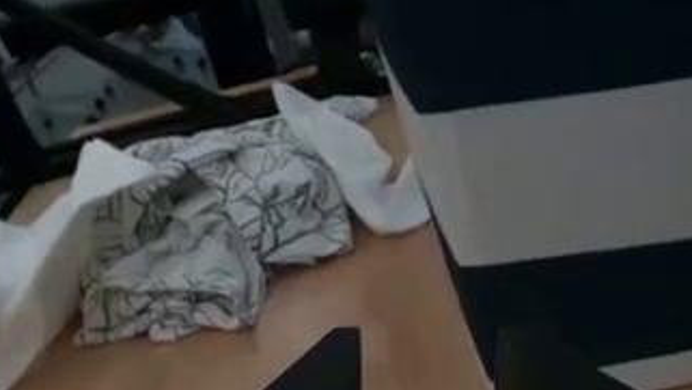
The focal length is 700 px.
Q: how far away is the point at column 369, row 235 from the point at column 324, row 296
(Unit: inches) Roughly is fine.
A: About 3 inches.
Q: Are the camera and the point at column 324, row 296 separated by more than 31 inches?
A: no
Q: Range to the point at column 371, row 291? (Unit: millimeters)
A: Roughly 442 millimeters.
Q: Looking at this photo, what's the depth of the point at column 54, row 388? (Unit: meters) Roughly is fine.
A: About 0.43 meters.
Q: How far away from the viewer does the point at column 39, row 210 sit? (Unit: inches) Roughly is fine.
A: The depth is 27 inches.
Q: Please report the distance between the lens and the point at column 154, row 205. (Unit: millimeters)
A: 487 millimeters from the camera.
